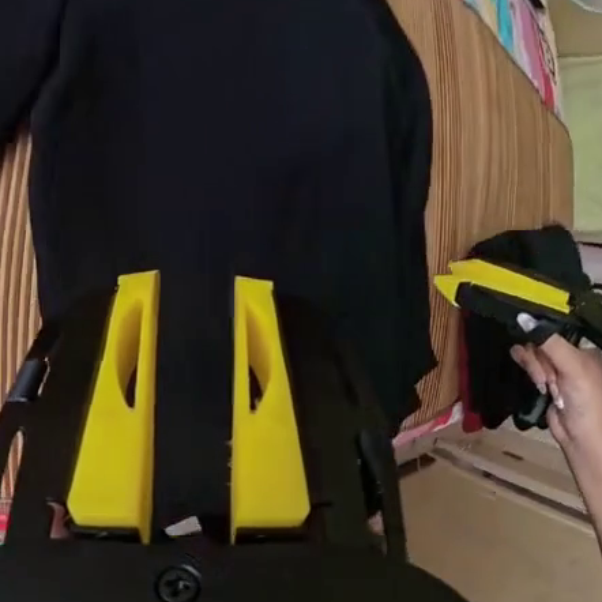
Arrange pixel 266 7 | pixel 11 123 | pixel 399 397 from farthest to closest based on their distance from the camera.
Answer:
pixel 399 397
pixel 266 7
pixel 11 123

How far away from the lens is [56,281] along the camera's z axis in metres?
0.28

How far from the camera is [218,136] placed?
351 millimetres

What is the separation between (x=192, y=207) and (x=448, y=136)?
551 mm

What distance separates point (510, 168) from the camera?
880mm

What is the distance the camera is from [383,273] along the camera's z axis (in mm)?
519

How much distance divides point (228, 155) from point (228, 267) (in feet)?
0.36

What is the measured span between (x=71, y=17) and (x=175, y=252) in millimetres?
245

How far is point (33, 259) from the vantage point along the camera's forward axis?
276 mm

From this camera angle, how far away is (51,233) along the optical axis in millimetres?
269

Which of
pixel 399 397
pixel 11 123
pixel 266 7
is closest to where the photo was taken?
pixel 11 123

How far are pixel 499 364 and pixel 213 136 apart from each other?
0.68 m

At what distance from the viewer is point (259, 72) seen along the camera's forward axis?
0.37 m

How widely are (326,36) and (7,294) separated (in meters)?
0.47

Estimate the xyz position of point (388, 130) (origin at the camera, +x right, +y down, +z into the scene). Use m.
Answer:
(0.132, -0.234, 0.514)

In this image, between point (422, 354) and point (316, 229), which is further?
point (422, 354)

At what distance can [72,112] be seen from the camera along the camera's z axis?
0.26 m

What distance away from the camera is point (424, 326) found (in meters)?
0.62

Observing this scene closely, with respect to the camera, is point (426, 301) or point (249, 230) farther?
point (426, 301)

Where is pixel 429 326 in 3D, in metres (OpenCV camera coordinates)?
(0.218, 0.042, 0.644)

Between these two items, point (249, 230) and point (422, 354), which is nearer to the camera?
point (249, 230)

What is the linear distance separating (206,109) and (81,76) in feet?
0.41

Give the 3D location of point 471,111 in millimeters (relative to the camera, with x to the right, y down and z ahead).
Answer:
(382, -388, 740)
